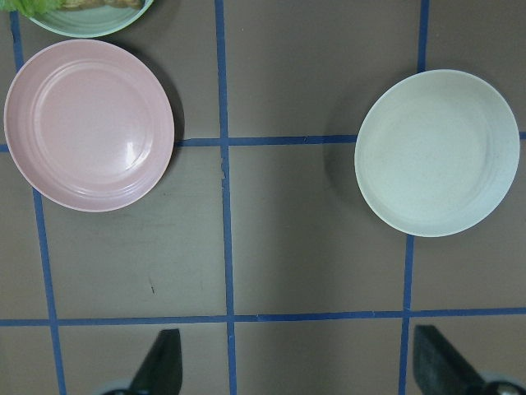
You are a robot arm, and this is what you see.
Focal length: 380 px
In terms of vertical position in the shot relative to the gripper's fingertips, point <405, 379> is further down.
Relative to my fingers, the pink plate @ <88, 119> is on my left.
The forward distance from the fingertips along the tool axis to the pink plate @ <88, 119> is 325 millimetres.
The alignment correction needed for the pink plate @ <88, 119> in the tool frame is 234 millimetres left and 119 millimetres up.
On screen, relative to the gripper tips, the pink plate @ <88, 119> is higher.
